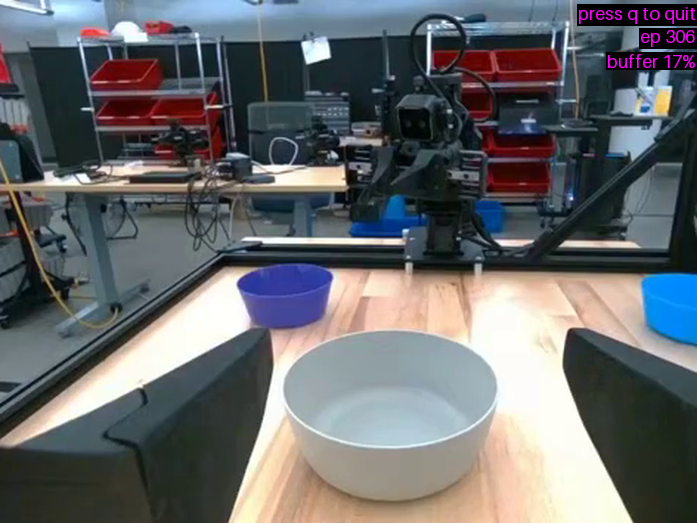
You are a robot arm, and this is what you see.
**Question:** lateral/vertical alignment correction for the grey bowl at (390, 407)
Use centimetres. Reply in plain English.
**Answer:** Correction is 0.1 centimetres left and 19.3 centimetres down.

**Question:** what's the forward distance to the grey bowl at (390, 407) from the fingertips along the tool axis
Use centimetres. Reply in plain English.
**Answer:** 24.7 centimetres forward.

